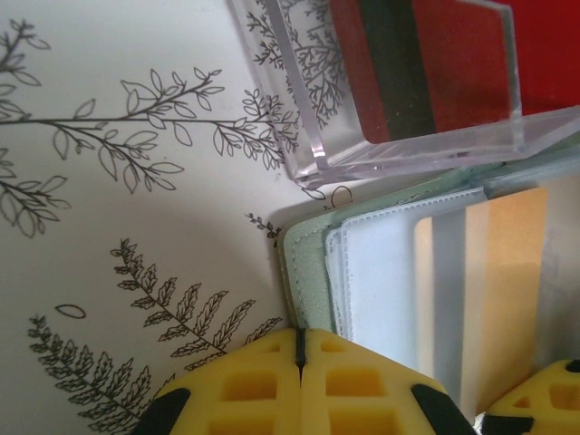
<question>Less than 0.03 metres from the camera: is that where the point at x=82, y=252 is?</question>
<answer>No.</answer>
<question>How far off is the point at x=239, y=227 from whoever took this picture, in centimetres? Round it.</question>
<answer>Roughly 8 centimetres.</answer>
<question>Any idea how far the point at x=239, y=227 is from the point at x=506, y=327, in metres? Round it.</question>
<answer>Roughly 0.12 metres.</answer>
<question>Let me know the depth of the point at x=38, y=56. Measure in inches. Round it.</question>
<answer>Roughly 2 inches.</answer>
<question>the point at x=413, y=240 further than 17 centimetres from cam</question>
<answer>No.</answer>
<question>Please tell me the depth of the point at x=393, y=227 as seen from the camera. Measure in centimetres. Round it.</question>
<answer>Roughly 10 centimetres.</answer>
